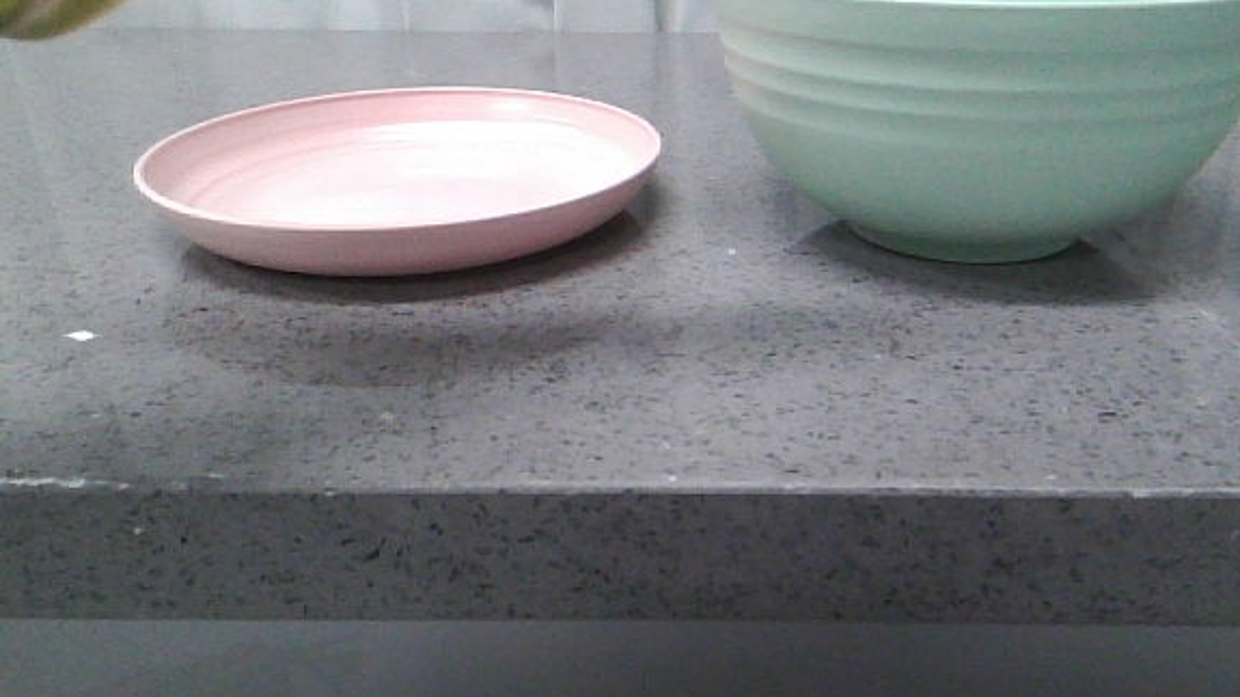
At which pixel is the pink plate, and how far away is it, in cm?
(274, 184), 45.5 cm
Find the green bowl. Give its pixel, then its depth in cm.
(939, 100), 30.8 cm
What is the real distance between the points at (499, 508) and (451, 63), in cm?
66.0
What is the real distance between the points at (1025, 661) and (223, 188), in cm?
35.2
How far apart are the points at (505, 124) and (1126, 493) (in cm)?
34.6
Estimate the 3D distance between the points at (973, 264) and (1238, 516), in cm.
14.2
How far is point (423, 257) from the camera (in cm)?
34.0
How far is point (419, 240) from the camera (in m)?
0.334
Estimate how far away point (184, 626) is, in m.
0.289
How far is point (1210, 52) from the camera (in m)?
0.306
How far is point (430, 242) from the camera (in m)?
0.335
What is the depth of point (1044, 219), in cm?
33.2
